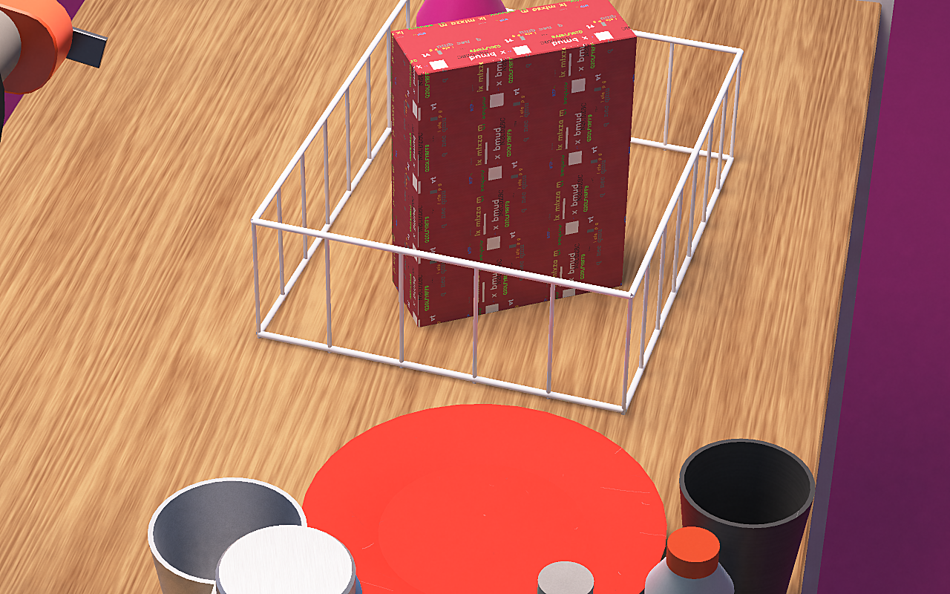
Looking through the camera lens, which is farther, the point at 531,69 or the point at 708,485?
the point at 531,69

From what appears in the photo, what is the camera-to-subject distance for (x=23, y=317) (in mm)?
1778

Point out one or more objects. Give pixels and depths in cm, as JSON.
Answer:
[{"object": "box", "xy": [510, 154], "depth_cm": 171.3}]

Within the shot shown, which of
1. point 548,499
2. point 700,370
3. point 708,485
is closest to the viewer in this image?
point 708,485

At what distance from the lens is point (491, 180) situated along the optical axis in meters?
1.72

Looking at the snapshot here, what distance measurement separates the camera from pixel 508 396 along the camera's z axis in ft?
5.62

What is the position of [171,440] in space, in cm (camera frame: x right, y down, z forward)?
(-20.2, 9.6, 167.2)

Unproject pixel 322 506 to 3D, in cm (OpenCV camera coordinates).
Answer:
(-9.7, 13.3, 160.1)

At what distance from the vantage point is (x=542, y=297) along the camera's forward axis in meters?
1.80

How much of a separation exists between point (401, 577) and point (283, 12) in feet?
2.31

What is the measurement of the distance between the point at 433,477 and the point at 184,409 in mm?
185

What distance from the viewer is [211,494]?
4.879 feet

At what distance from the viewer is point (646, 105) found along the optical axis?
2.01 metres

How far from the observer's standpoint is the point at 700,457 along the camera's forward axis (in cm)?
151.0

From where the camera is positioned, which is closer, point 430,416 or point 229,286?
point 430,416

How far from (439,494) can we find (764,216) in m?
0.41

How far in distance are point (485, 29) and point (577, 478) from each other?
31.1 cm

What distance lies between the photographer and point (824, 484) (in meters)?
2.47
